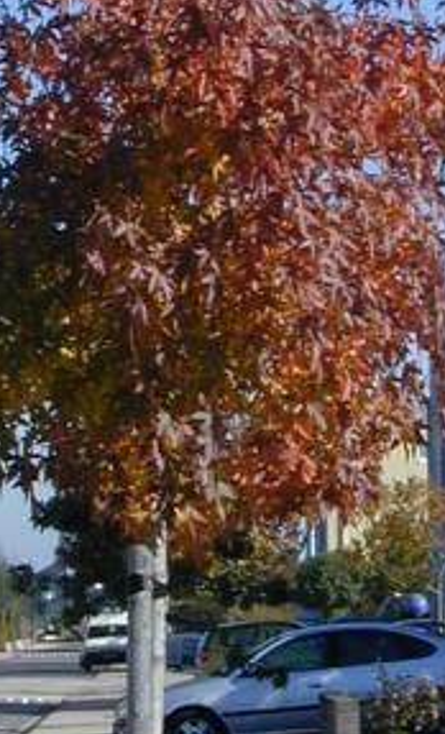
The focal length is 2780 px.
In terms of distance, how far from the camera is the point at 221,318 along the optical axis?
9346mm

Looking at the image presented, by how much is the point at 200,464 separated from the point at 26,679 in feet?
227

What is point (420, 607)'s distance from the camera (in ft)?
144

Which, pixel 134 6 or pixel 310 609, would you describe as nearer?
pixel 134 6

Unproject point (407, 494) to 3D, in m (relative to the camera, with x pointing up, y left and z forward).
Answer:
(-2.11, -3.07, 46.28)

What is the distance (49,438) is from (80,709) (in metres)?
41.7

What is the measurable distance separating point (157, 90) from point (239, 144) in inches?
15.5

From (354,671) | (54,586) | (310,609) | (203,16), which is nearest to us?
(203,16)

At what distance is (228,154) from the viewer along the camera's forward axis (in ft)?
30.3

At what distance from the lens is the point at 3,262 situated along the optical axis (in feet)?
31.4

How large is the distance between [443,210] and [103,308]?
1.56 metres

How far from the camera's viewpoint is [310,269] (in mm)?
9168

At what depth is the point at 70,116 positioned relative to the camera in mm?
9778

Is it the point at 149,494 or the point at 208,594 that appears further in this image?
the point at 208,594

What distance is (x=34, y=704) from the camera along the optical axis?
54.7 metres

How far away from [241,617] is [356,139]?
59299 millimetres

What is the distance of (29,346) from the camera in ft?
31.3

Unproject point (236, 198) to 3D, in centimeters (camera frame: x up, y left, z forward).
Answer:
(56, -5, 929)

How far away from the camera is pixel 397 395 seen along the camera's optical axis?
10.2 metres

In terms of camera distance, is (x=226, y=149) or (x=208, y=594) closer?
(x=226, y=149)

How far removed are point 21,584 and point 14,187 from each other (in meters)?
54.4

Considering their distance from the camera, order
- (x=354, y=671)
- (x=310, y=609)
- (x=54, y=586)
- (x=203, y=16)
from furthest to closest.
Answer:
(x=54, y=586) → (x=310, y=609) → (x=354, y=671) → (x=203, y=16)

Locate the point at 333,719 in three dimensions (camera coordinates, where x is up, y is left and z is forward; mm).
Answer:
(-3401, -1071, 27026)
